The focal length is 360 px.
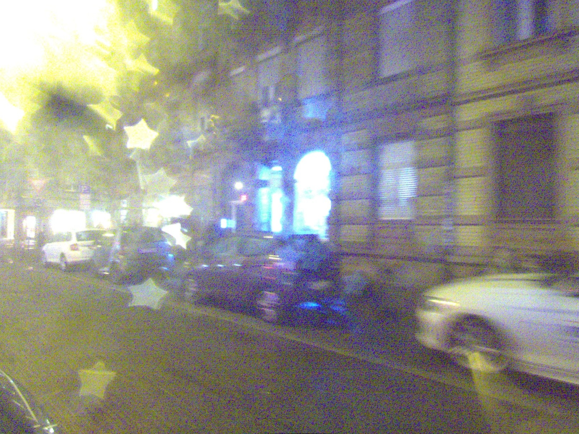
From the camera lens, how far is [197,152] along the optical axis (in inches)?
605

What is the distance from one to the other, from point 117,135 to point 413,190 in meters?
18.4

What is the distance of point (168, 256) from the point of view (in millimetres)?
10739

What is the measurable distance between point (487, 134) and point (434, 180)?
1.49 metres

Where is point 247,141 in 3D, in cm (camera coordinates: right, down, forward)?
(-147, -258, 1284)

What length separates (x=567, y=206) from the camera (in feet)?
22.0

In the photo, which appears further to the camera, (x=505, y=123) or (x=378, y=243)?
(x=378, y=243)

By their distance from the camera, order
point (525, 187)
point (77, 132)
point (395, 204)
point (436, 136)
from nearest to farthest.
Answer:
point (525, 187) → point (436, 136) → point (395, 204) → point (77, 132)

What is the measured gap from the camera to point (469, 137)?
8.02 meters

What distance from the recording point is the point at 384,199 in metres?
9.77

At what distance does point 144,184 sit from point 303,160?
1084cm

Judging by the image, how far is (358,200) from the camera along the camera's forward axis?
10054 millimetres

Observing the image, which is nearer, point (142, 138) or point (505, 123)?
point (505, 123)

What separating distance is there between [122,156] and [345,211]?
15.2 metres

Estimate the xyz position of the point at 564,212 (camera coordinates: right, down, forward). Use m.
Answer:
(5.36, -0.09, 6.78)

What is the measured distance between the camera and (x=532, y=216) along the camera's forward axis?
7204 mm

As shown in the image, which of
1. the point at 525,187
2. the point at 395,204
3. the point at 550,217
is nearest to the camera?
the point at 550,217

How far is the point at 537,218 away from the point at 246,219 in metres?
8.94

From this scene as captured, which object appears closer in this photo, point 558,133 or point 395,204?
point 558,133

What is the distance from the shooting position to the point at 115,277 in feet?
32.1

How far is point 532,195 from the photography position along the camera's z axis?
285 inches

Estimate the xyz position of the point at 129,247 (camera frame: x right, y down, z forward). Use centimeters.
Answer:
(-433, 81, 999)

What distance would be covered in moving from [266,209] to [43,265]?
9.09 metres
